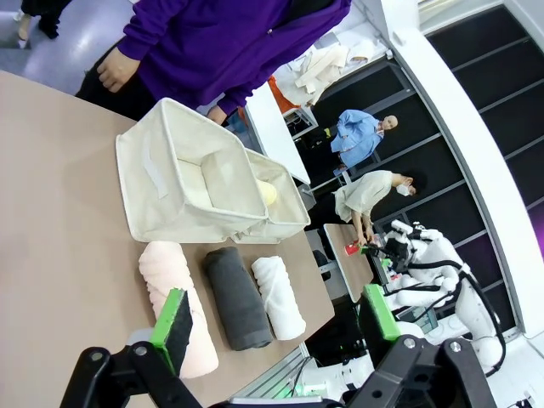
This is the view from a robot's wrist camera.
[INFO] closer: the grey towel at (x=237, y=297) or the pink towel at (x=167, y=265): the pink towel
[INFO] the point at (x=66, y=292) depth estimate: 33.0 cm
[INFO] the white towel at (x=279, y=294) depth: 71.8 cm
[INFO] camera-nearest of the point at (x=336, y=113) and the point at (x=84, y=318): the point at (x=84, y=318)
